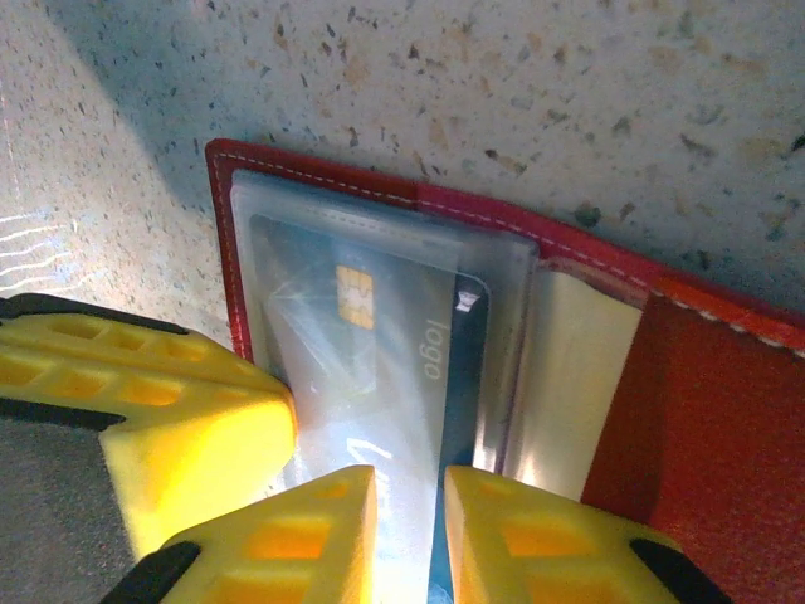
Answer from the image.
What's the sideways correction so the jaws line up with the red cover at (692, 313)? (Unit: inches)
right: 1.3
